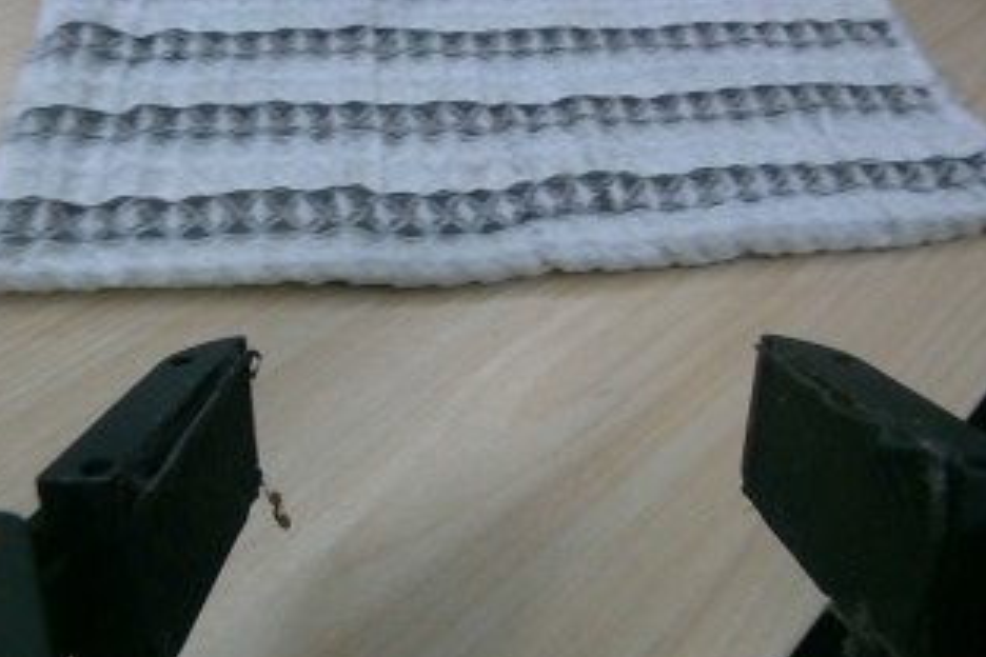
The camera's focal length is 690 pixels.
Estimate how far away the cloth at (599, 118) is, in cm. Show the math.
Real span: about 27.7 cm
Opposite edges: (7, 118), (971, 118)
Apparent span = 971 - 7 = 964 px
Depth = focal length * real span / apparent span = 690 * 27.7 / 964 = 19.8 cm
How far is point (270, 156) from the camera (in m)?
0.18
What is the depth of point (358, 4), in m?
0.22
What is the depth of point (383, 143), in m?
0.19
